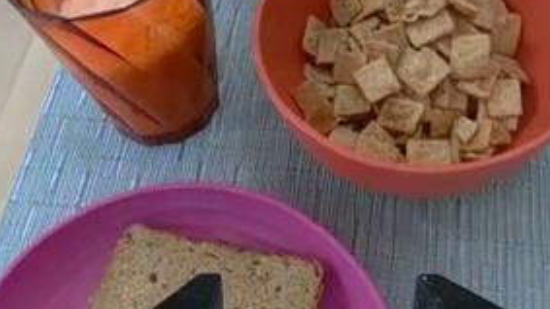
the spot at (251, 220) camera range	29.4 centimetres
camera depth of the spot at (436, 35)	30.3 centimetres
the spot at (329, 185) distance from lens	32.2 centimetres
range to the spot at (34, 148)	35.0 centimetres
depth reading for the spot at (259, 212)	29.2 centimetres
